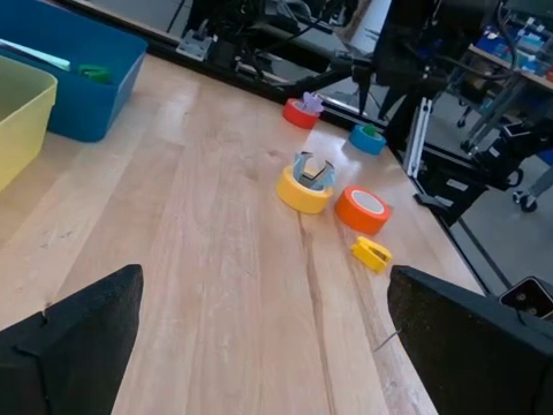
[request] If this picture were projected onto a translucent screen, which side would the orange roll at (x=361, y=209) be on for someone watching from behind it: left or right?
[reply] Left
[request] To group a napkin with the orange roll, which side of the photo, left or right, should it be placed on?
[reply] Right
